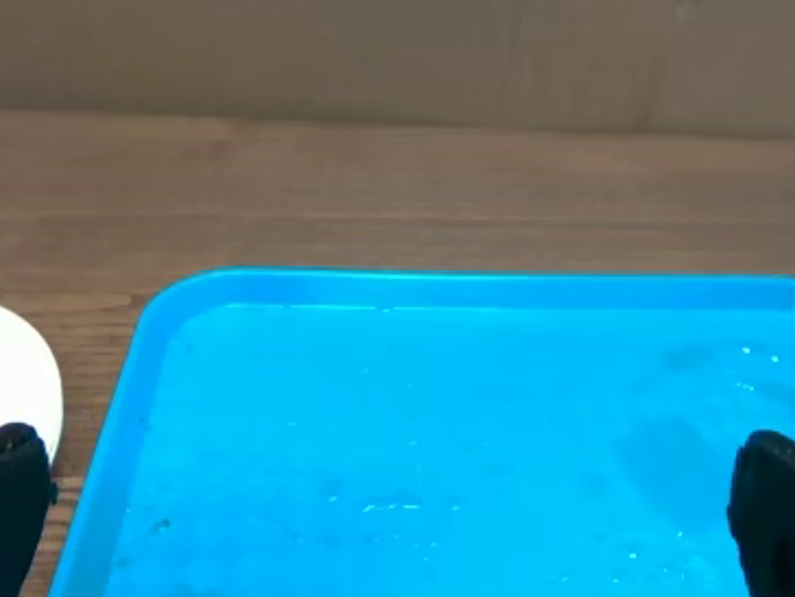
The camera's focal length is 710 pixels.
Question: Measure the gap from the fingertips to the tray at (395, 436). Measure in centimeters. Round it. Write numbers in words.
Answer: twenty-two centimetres

